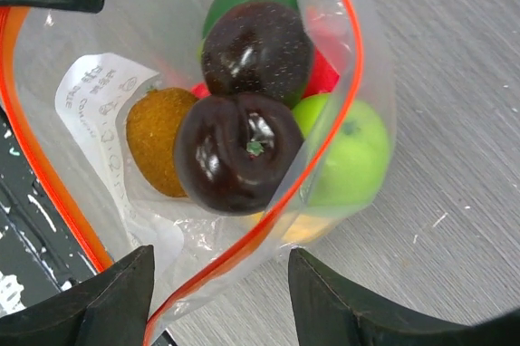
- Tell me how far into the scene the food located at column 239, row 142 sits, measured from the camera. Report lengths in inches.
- About 6.2in.
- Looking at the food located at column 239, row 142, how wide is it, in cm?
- Close to 5.4cm.
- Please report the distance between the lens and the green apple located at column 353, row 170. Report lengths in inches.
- Somewhere near 8.2in.
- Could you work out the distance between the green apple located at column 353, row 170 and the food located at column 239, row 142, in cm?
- It's about 8.6cm.
